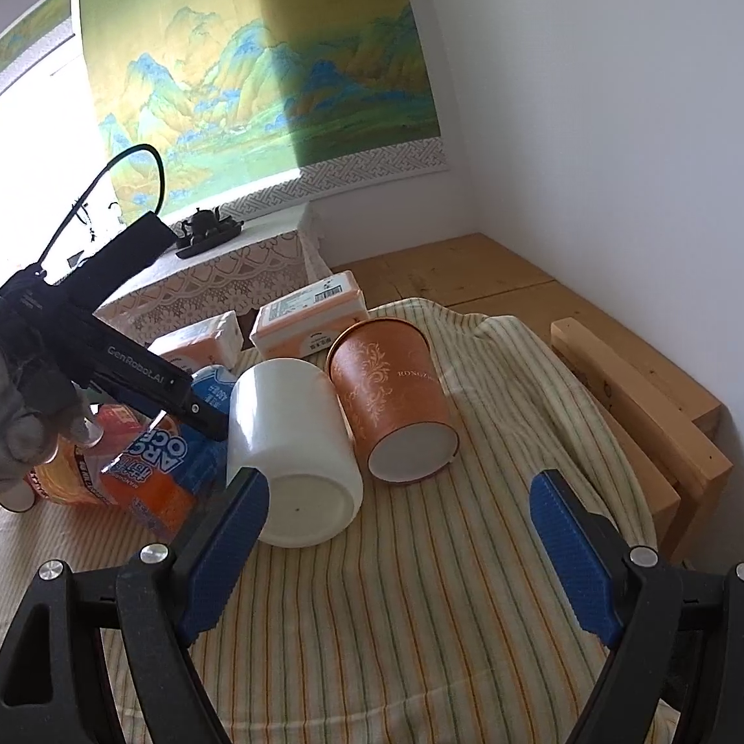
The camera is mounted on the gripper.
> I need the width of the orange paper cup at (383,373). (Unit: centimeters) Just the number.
5.9
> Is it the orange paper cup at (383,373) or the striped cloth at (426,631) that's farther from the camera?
orange paper cup
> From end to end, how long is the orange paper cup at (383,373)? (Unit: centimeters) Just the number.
10.6
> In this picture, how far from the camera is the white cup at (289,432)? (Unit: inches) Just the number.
7.6
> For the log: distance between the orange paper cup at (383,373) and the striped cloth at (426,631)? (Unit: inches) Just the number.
5.6
